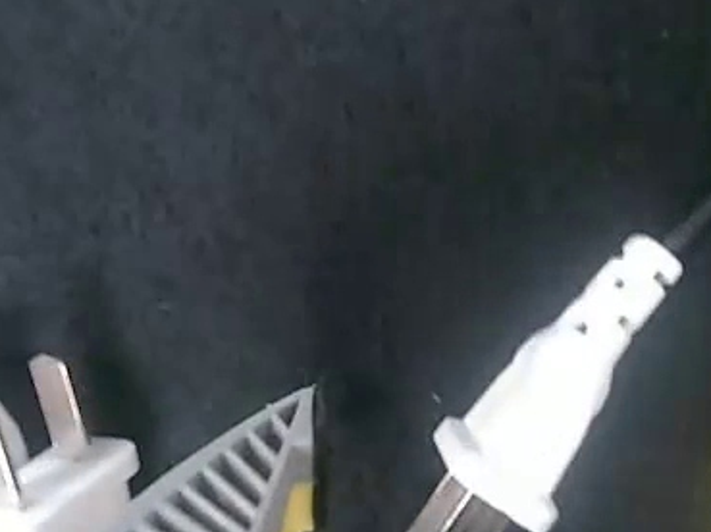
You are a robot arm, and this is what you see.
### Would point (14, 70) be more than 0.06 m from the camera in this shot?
Yes

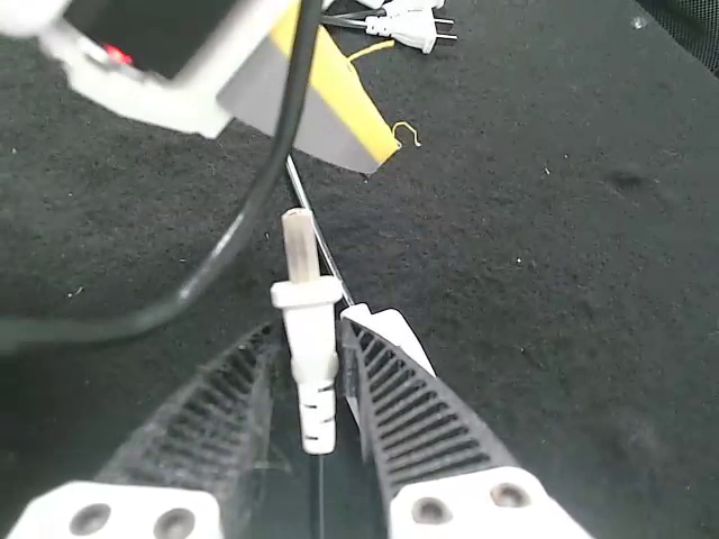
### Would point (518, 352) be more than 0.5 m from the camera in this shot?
No

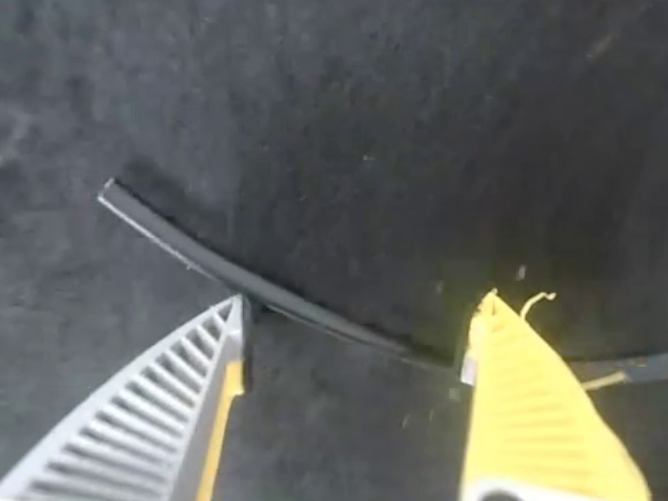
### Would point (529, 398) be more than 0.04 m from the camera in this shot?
Yes

